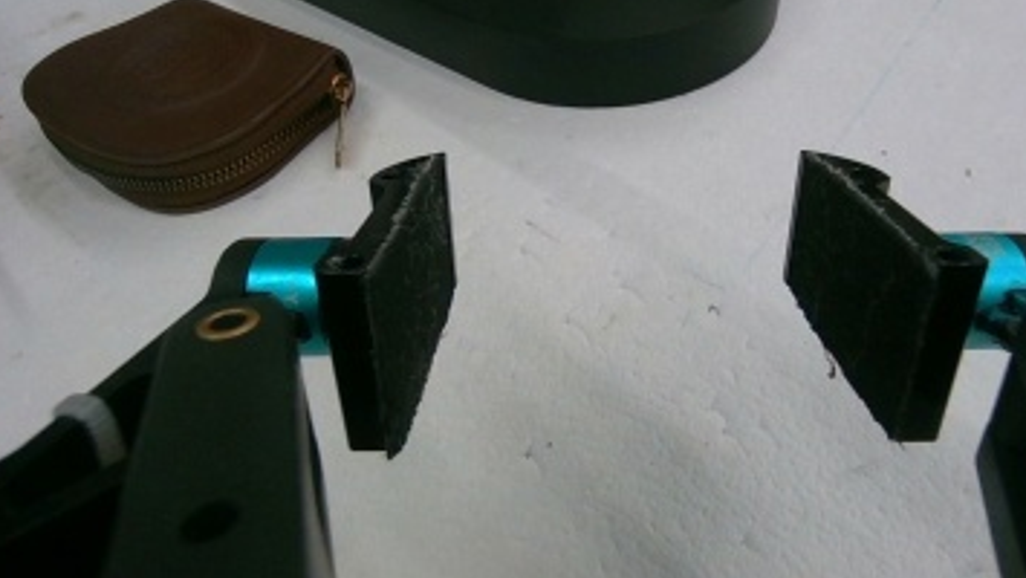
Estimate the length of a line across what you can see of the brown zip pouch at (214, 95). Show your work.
True size ≈ 9.8 cm
Endpoints: (62, 152), (336, 50)
Apparent size = sqrt((336 - 62)^2 + (152 - 50)^2) = 292 px
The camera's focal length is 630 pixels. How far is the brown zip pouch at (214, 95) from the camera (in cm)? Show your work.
Distance from the camera = focal length * true size / apparent size = 630 * 9.8 / 292 = 21.1 cm
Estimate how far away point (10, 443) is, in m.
0.165
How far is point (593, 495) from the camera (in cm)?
14.4
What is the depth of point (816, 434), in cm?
14.9
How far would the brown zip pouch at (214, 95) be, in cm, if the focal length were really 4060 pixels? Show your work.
Distance from the camera = focal length * true size / apparent size = 4060 * 9.8 / 292 = 136.3 cm
